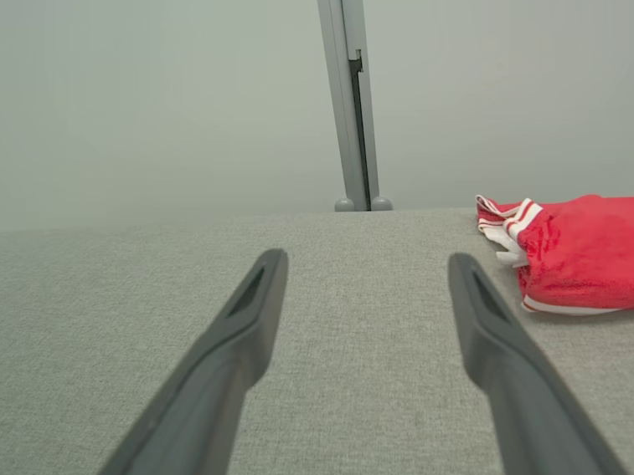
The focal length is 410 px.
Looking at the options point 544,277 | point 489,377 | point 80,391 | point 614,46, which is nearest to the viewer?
point 489,377

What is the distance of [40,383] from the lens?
0.308 m

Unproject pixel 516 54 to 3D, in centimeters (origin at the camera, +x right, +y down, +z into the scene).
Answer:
(29.8, -27.7, 57.9)

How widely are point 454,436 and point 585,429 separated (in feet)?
0.591

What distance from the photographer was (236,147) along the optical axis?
0.771 metres

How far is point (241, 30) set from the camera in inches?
25.96

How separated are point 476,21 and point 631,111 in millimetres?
285

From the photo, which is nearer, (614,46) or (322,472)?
(322,472)

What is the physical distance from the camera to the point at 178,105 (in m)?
0.755

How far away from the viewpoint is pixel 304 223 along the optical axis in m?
0.466

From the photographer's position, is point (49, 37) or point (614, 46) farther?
point (49, 37)

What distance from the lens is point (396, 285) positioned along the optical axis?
33.0 centimetres

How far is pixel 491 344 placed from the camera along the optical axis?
0.075 m

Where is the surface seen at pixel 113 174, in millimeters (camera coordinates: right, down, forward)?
(-405, -127, 869)

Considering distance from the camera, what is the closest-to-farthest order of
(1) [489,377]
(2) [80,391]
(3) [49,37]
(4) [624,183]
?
(1) [489,377], (2) [80,391], (4) [624,183], (3) [49,37]

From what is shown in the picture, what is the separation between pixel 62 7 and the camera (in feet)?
2.329

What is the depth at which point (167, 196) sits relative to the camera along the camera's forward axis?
0.868m

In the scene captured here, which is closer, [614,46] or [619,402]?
[619,402]

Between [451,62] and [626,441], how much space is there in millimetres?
564

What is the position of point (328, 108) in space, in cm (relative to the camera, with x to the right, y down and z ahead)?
(1.9, -21.9, 69.2)

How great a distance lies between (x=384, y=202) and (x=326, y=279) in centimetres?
43.3

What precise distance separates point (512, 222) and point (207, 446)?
289mm

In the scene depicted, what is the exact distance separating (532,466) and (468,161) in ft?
2.256
